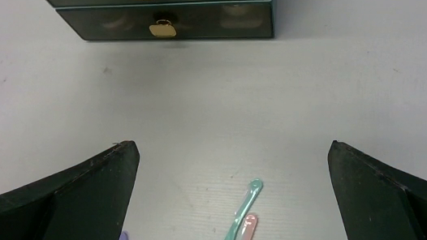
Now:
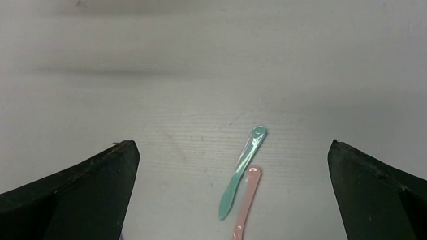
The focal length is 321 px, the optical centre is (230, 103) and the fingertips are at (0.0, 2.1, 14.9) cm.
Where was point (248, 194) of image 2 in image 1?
[246, 239]
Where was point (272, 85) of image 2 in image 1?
[267, 145]
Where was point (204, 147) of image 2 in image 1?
[209, 197]
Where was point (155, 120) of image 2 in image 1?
[166, 171]
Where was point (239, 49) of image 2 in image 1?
[240, 113]
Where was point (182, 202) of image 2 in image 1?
out of view
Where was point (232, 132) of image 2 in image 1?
[233, 184]
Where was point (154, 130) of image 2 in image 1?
[165, 180]
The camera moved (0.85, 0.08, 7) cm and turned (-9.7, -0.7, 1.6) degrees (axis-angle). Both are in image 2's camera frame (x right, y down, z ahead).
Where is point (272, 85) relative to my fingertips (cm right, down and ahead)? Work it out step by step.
In image 1: (267, 145)
Lens distortion: small
Without the rotation = (267, 145) rotated by (9.7, 0.7, -1.6) degrees = (271, 89)
Disparity in y = 89 - 85 = 4 px, too small to triangulate
Estimated depth: about 35.3 cm
Right of the camera = (x - centre x) * depth / focal length = (272 - 230) * 35.3 / 321 = 4.6 cm
Down from the camera = (y - centre y) * depth / focal length = (85 - 103) * 35.3 / 321 = -2.0 cm
From the fingertips = (right, down, depth) - fingertips = (4.6, -2.0, 35.3) - (0.0, 2.1, 14.9) = (4.6, -4.1, 20.4) cm
If I closed now, would that point be between the fingertips? no
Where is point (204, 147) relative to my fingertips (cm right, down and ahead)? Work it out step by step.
In image 1: (209, 197)
Lens distortion: small
Without the rotation = (209, 197) rotated by (9.7, 0.7, -1.6) degrees = (215, 141)
Disparity in x = 215 - 204 = 11 px
Pixels from centre = 215 - 230 = -15 px
Depth = (focal length * move right - pixels from centre * move ahead) / disparity = (321 * 0.85 - (-15) * 7) / 11 = (272.85 - (-105)) / 11 = 377.85 / 11 = 34.4 cm
Right of the camera = (x - centre x) * depth / focal length = (204 - 230) * 34.4 / 321 = -2.8 cm
Down from the camera = (y - centre y) * depth / focal length = (147 - 103) * 34.4 / 321 = 4.7 cm
From the fingertips = (right, down, depth) - fingertips = (-2.8, 4.7, 34.4) - (0.0, 2.1, 14.9) = (-2.8, 2.6, 19.5) cm
If I closed now, would that point be between the fingertips? no
